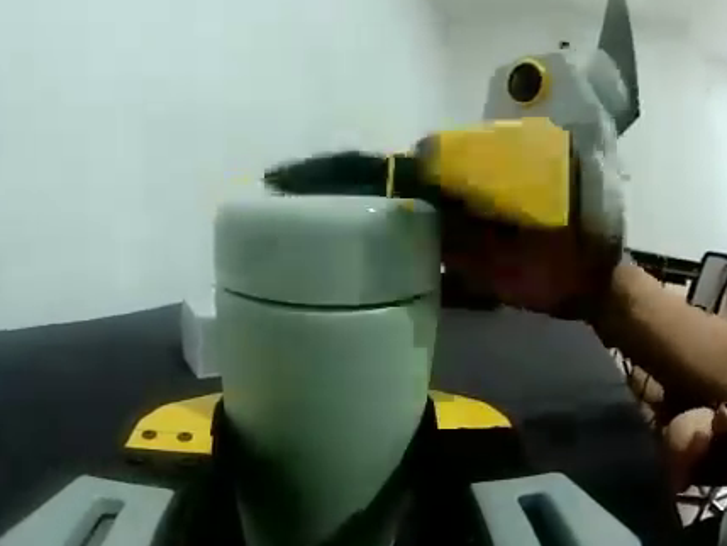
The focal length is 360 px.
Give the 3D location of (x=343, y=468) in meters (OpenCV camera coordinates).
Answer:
(-0.003, 0.049, 0.080)

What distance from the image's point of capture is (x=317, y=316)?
70 mm

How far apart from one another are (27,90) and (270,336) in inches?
19.98

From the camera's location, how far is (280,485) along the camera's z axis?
0.082 metres

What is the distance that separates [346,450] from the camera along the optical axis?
0.079 metres

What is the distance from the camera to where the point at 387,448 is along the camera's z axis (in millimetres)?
84

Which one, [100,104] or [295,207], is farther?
[100,104]

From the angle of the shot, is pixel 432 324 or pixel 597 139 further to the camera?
pixel 597 139

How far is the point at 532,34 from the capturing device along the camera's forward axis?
185.8cm

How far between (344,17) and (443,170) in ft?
3.882

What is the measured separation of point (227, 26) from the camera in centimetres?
55.5

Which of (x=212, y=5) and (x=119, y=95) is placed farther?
(x=212, y=5)

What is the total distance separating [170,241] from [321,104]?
57.7 centimetres

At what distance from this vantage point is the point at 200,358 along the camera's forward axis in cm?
30.7

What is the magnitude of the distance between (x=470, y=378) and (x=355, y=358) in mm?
326

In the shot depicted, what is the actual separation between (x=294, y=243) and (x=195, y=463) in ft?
0.183

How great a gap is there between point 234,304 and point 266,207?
23mm

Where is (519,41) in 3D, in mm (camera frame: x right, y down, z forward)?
(1145, -1525, 1918)

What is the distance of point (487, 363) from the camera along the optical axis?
15.87 inches

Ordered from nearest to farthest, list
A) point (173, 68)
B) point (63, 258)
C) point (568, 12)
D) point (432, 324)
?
point (432, 324)
point (63, 258)
point (173, 68)
point (568, 12)

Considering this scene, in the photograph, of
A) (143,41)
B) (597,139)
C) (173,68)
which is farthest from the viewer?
(173,68)

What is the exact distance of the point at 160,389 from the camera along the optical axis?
10.77 inches

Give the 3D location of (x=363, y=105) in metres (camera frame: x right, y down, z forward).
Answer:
(0.012, -0.552, 1.103)
